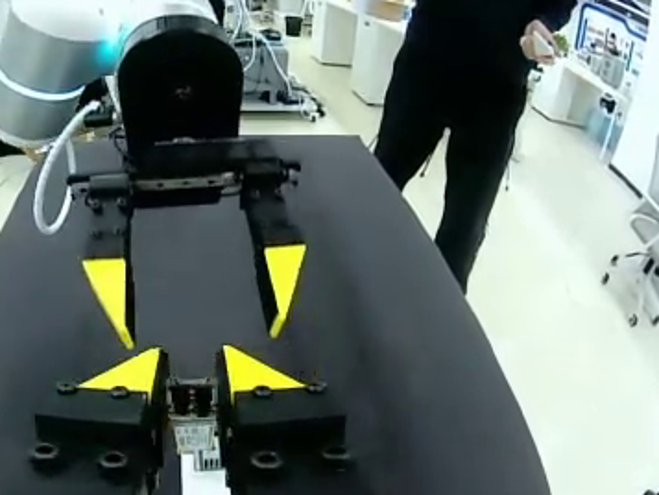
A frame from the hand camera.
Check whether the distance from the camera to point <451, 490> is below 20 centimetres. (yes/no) no
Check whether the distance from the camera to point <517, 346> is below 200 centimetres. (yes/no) yes
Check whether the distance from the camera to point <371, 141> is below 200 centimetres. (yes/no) no
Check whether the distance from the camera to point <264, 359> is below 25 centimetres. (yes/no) no
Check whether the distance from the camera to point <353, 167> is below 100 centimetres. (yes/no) yes
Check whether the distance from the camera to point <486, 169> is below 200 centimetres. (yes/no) yes
